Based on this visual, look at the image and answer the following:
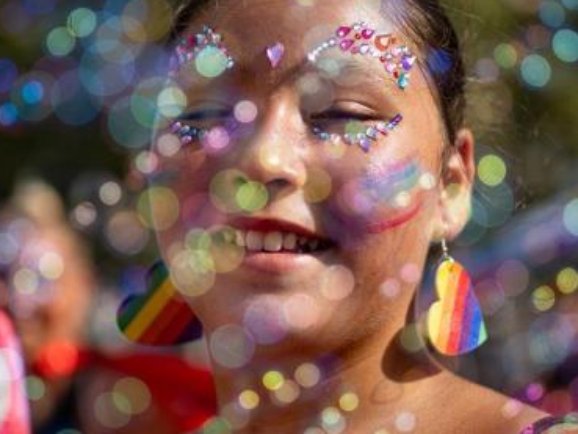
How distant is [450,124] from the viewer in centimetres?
160

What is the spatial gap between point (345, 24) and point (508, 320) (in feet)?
20.5

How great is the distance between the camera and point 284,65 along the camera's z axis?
1.45 meters

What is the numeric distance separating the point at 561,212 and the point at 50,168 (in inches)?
423

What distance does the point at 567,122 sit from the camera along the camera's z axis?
12482 millimetres

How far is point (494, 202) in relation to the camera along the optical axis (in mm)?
2073

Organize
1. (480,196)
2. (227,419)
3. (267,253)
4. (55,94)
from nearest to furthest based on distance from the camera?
(267,253)
(227,419)
(480,196)
(55,94)

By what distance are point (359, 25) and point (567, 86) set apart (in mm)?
6879

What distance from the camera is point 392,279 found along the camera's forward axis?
58.0 inches

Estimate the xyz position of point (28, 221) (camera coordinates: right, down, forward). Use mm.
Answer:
(-708, 13, 3668)

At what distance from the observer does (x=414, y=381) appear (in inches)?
59.5

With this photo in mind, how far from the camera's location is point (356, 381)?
1.50 meters

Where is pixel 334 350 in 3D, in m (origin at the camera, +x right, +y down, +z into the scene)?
(0.05, 0.15, 1.47)

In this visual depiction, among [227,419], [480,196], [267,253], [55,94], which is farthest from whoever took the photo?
[55,94]

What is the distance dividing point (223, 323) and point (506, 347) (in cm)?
603

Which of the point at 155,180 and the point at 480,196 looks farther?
the point at 480,196

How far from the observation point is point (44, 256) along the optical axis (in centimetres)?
361

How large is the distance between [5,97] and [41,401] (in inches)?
32.5

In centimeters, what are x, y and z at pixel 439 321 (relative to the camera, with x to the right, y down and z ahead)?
(17, 12, 151)

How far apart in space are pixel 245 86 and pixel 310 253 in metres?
0.20

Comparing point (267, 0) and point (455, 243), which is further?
point (455, 243)

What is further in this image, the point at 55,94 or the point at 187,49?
the point at 55,94

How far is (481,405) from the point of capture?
1.46 meters
